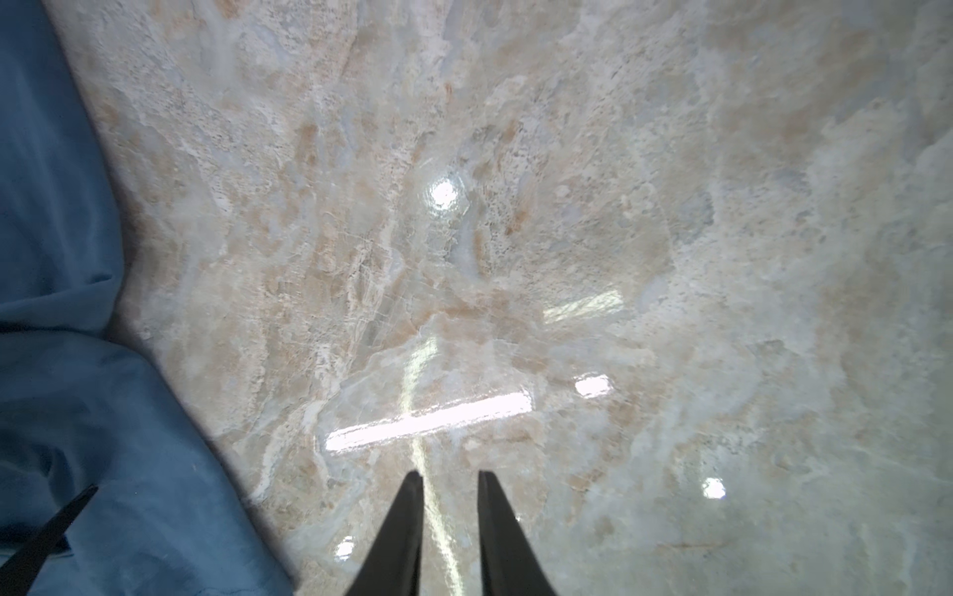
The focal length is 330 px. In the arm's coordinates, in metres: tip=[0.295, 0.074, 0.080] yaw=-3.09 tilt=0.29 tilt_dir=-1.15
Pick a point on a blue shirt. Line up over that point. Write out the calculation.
Blue shirt: at (78, 411)
Going straight down, the gripper lands at: (477, 380)
Error right in the picture ≈ -0.216 m
Error up in the picture ≈ -0.025 m
Picture right, in the arm's axes = (cos(yaw), sin(yaw)) = (cos(-3.09), sin(-3.09)) = (-0.999, -0.052)
Picture up, in the arm's axes = (-sin(yaw), cos(yaw)) = (0.052, -0.999)
Move = error right · picture right + error up · picture up = -0.216 · (-0.999, -0.052) + (-0.025) · (0.052, -0.999) = (0.214, 0.036) m
Goal = tip + move = (0.295, 0.074) + (0.214, 0.036) = (0.509, 0.110) m
Length of the move = √(0.214² + 0.036²) = 0.217 m
Lined up before the move (within 0.02 m)? 0.217 ≥ 0.02, so no
